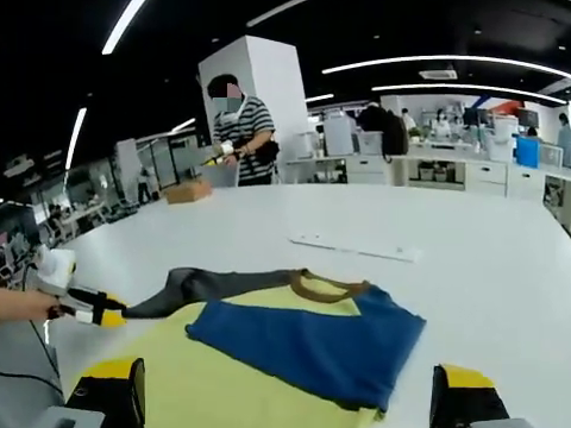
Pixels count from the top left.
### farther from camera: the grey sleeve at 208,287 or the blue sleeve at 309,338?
the grey sleeve

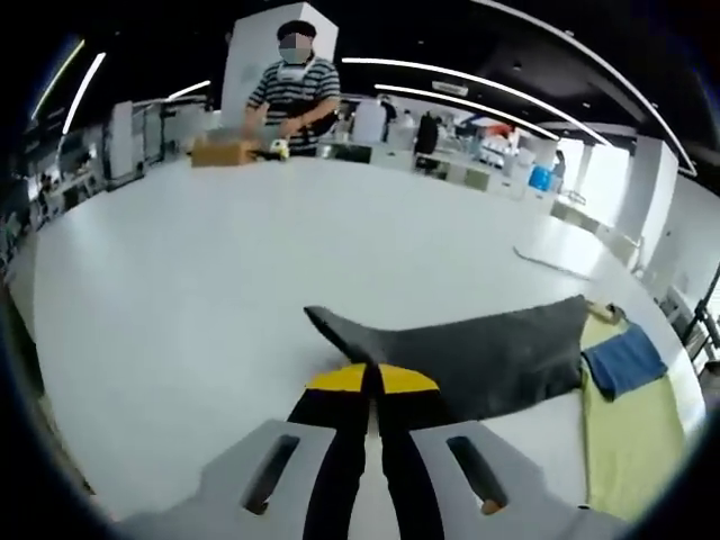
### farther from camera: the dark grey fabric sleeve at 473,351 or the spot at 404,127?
the spot at 404,127

